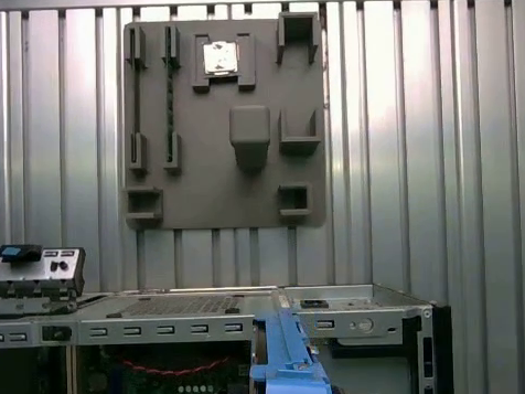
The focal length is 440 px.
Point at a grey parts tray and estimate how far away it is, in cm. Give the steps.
Pixel: (223, 88)
Edges: (220, 21), (225, 227)
Size in the image = sqrt((225 - 220)**2 + (227 - 21)**2) = 206 px
Actual size ~ 21.5 cm
Distance from the camera = focal length * actual size / size in the image = 440 * 21.5 / 206 = 45.9 cm
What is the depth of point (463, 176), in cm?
46.1
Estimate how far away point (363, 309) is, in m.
0.29
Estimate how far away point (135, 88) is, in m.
0.44
